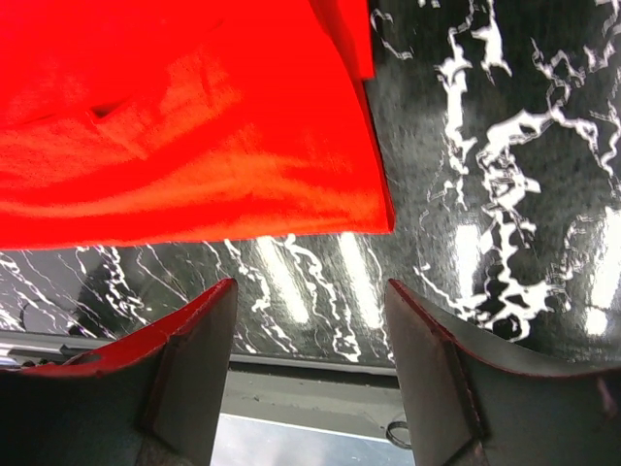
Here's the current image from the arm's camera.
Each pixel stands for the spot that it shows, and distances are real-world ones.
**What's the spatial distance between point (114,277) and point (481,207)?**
~31.7 centimeters

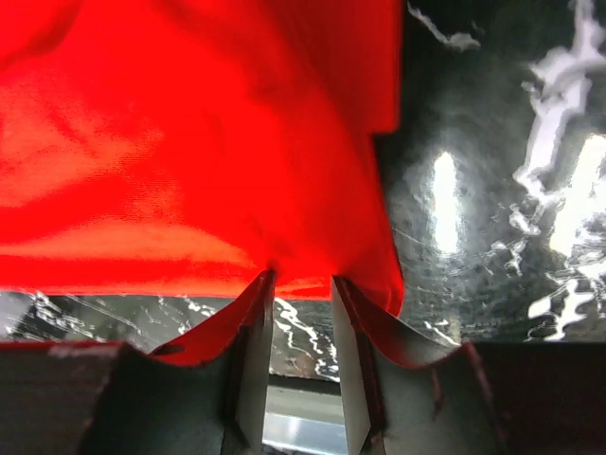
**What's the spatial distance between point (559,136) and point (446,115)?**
~2.5 centimeters

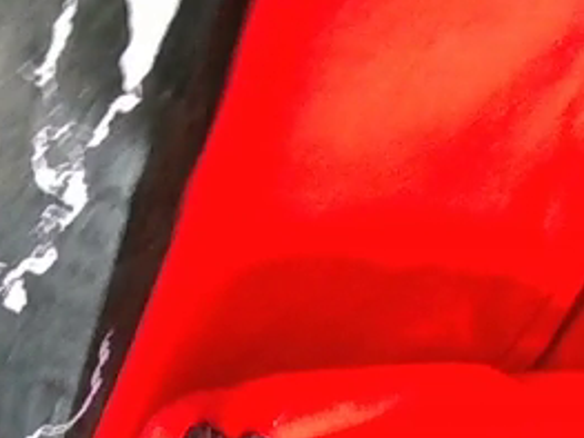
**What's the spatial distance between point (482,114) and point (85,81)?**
~7.7 centimeters

